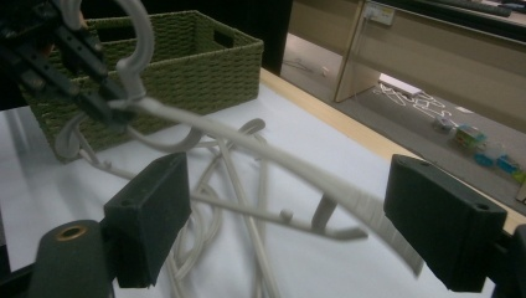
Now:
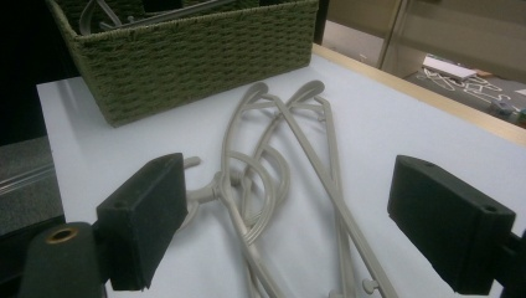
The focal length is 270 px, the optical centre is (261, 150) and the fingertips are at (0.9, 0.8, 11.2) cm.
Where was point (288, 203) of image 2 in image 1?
[218, 239]
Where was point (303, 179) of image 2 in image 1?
[234, 216]
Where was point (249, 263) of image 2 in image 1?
out of view
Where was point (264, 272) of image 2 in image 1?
out of view
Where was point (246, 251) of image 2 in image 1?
[174, 287]
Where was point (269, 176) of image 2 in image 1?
[204, 213]
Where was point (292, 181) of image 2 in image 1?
[223, 219]
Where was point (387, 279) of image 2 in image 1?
out of view
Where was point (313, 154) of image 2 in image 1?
[243, 193]
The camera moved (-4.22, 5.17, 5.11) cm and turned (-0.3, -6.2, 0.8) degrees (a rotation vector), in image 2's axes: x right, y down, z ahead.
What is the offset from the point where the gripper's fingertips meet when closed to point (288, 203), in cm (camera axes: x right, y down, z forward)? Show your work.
Same point in image 1: (218, 239)
Lens distortion: small
Corrected for the turn = (218, 239) rotated by (0.3, 6.2, -0.8) degrees = (249, 237)
Parallax in x = 249 - 288 = -39 px
Pixels from centre = 249 - 261 = -12 px
Depth = (focal length * move right - pixels from centre * move ahead) / parallax = (270 * (-4.22) - (-12) * 5.11) / (-39) = (-1139.4 - (-61.32)) / (-39) = -1078.08 / (-39) = 27.6 cm
Right of the camera = (x - centre x) * depth / focal length = (288 - 261) * 27.6 / 270 = 2.8 cm
Down from the camera = (y - centre y) * depth / focal length = (203 - 150) * 27.6 / 270 = 5.4 cm
From the fingertips = (right, down, depth) - fingertips = (2.8, 5.4, 27.6) - (0.9, 0.8, 11.2) = (1.9, 4.6, 16.4) cm
Between the fingers? no
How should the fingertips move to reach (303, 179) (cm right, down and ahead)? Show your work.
Same point in image 1: (234, 216)
Lens distortion: small
Corrected for the turn = (234, 216) rotated by (0.3, 6.2, -0.8) degrees = (264, 214)
Parallax in x = 264 - 303 = -39 px
Pixels from centre = 264 - 261 = 3 px
Depth = (focal length * move right - pixels from centre * move ahead) / parallax = (270 * (-4.22) - 3 * 5.11) / (-39) = (-1139.4 - 15.33) / (-39) = -1154.73 / (-39) = 29.6 cm
Right of the camera = (x - centre x) * depth / focal length = (303 - 261) * 29.6 / 270 = 4.6 cm
Down from the camera = (y - centre y) * depth / focal length = (179 - 150) * 29.6 / 270 = 3.2 cm
From the fingertips = (right, down, depth) - fingertips = (4.6, 3.2, 29.6) - (0.9, 0.8, 11.2) = (3.7, 2.4, 18.4) cm
Between the fingers? no
